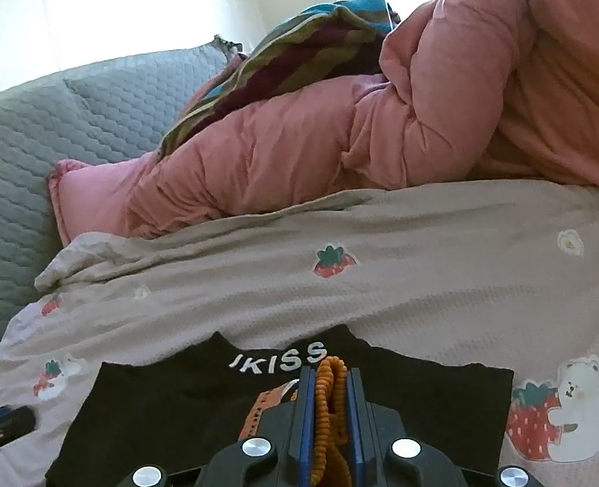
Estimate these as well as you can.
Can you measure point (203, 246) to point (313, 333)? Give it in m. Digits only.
0.303

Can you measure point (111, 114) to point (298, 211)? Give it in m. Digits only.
0.875

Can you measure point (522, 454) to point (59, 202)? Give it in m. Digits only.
1.009

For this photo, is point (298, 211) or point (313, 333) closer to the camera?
point (313, 333)

